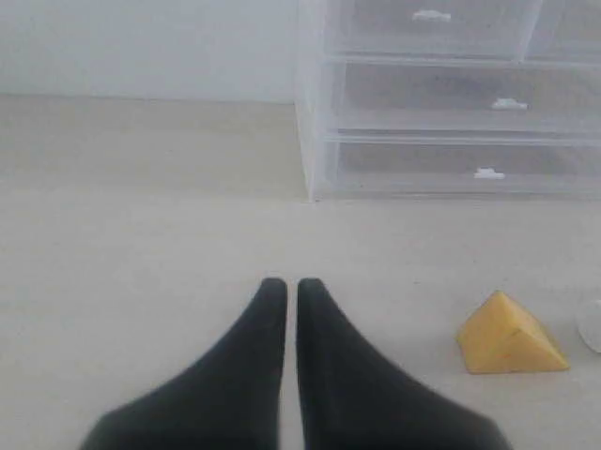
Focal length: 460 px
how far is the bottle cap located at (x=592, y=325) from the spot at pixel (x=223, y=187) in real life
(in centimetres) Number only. 34.9
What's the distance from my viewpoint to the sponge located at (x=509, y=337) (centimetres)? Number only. 29.6
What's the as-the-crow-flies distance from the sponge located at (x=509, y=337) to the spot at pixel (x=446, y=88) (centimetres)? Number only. 22.5
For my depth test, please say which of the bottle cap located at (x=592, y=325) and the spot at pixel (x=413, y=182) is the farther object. spot at pixel (x=413, y=182)
